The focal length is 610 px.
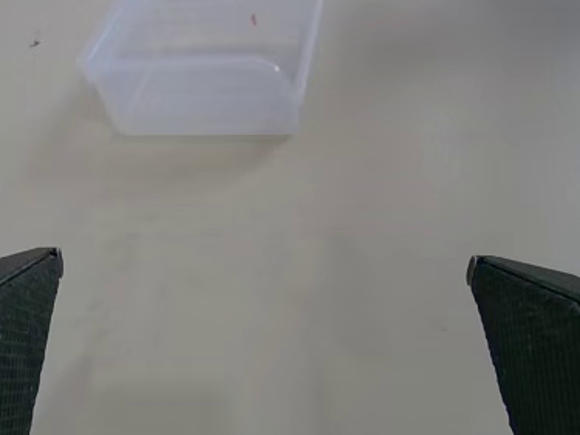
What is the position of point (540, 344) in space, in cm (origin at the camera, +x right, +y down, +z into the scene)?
(3.4, 1.7, 8.6)

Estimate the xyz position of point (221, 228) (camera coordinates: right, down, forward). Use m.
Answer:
(-0.028, 0.004, 0.244)

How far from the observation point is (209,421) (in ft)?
0.602

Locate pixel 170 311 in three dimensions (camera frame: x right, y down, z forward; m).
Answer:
(-0.043, 0.034, 0.215)

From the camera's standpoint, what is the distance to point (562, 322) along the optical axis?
81 millimetres

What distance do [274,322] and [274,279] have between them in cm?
1.9

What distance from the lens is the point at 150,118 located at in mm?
280

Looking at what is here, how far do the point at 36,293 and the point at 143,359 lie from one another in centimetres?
12.0

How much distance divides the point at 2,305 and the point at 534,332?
71 millimetres

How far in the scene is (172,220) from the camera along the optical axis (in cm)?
24.9

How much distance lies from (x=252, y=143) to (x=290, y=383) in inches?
4.84

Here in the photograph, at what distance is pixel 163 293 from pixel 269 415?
0.064 meters

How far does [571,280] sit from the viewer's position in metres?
0.087

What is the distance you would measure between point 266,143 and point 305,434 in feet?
0.455

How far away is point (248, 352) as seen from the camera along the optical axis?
201mm

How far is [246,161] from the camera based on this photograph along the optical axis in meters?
0.270

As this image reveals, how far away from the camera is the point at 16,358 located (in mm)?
76

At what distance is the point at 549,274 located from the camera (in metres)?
0.092
